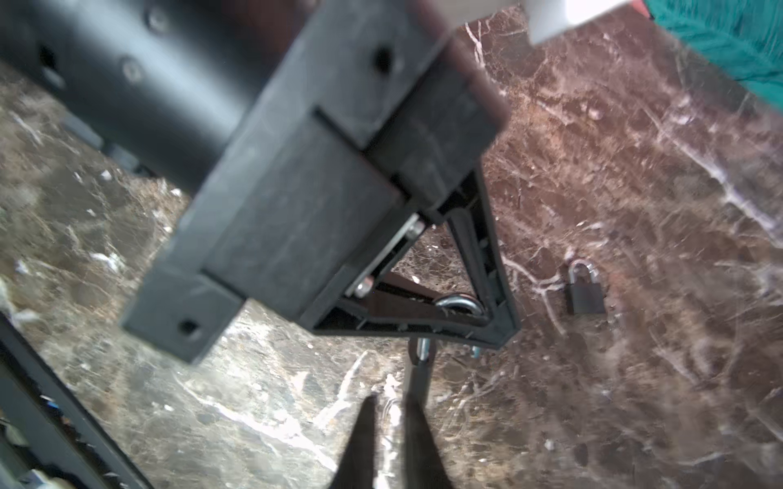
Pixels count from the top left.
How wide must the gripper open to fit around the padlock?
Roughly 0.034 m
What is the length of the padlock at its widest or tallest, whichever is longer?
Roughly 0.052 m
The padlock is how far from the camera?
Roughly 0.260 m
